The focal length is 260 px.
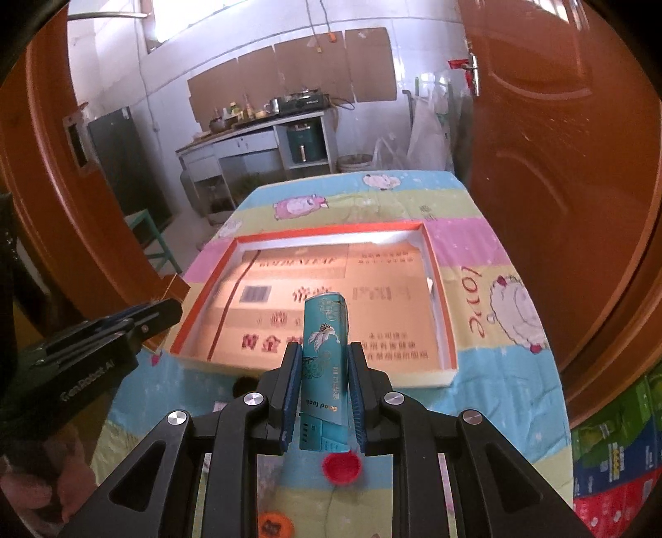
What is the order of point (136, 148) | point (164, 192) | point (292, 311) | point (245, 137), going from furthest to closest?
1. point (164, 192)
2. point (136, 148)
3. point (245, 137)
4. point (292, 311)

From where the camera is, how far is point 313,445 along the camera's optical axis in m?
0.092

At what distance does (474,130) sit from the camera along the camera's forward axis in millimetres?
769

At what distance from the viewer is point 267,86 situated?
1.619 metres

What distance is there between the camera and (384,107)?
5.282ft

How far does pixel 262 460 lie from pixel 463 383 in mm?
196

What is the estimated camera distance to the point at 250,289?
343 mm

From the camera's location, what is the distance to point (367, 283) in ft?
1.018

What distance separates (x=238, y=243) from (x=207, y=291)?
0.113 meters

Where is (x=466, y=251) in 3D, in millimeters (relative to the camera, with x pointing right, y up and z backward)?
(205, 46, -333)

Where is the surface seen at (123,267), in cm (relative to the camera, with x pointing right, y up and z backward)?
(-30.1, 2.3, -29.1)

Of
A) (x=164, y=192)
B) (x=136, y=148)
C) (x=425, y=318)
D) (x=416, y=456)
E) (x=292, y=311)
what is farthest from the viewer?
(x=164, y=192)

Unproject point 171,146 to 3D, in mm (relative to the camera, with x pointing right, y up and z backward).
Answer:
(-1641, 1443, -2041)

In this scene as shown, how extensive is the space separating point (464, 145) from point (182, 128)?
8.162 feet

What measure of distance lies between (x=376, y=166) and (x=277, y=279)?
3.657 ft

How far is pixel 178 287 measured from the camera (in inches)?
6.67

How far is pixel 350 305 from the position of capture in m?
0.291

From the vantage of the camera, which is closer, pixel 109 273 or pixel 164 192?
pixel 109 273

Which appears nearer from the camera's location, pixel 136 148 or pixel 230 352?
pixel 230 352

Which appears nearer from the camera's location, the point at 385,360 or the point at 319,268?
the point at 385,360

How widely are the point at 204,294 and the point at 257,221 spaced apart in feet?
0.783

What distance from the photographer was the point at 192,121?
1.857 meters

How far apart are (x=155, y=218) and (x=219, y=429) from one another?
3.022m
